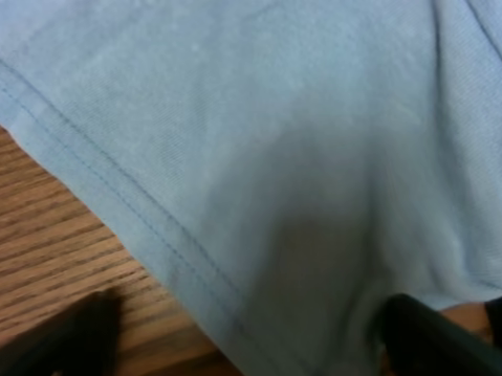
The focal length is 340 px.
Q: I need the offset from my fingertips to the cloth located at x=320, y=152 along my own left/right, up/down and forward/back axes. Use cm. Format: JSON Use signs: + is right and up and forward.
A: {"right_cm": 2.1, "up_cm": 3.8, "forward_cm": 2.5}
